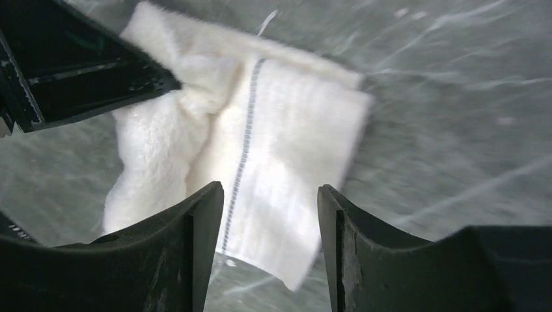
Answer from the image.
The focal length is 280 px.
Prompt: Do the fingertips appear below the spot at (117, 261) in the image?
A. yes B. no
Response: B

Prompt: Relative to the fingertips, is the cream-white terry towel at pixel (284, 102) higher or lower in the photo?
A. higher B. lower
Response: A

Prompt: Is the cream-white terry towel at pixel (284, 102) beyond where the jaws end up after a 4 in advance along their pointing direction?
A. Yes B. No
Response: B

